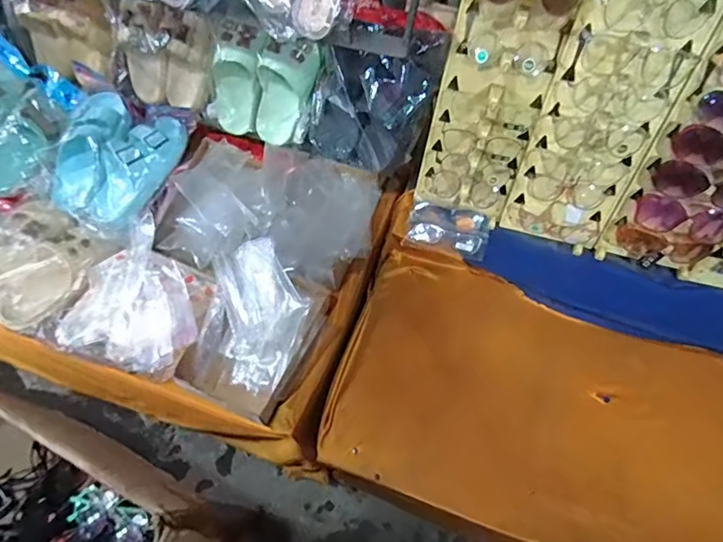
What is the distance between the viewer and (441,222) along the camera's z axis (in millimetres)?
867

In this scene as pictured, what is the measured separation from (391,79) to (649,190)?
1.452ft

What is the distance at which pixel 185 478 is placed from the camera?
1.332m

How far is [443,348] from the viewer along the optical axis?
83.4cm

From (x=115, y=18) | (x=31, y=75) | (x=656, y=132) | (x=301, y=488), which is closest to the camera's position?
(x=656, y=132)

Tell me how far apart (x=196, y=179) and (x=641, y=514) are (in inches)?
34.41

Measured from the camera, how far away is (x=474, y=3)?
0.651m

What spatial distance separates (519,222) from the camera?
0.837 meters

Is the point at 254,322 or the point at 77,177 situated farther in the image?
the point at 77,177

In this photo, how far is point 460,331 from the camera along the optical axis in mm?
825

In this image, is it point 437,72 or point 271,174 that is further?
point 271,174

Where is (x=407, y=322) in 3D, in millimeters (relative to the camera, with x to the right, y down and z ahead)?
(84, 95, 846)

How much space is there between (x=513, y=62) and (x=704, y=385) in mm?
623

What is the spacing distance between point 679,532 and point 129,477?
821 millimetres

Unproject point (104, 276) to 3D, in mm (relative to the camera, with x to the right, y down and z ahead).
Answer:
(-438, 9, 792)

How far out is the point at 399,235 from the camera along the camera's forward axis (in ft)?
2.836

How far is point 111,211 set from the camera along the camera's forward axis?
852mm

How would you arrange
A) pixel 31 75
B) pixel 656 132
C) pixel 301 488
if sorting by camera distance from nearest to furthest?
pixel 656 132 < pixel 31 75 < pixel 301 488

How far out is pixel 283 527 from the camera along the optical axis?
49.94 inches

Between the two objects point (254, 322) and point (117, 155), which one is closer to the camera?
point (254, 322)

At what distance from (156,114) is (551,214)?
2.534ft

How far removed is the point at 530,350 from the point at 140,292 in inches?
26.42

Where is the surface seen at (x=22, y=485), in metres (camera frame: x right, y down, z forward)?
(-0.609, 0.385, 0.834)
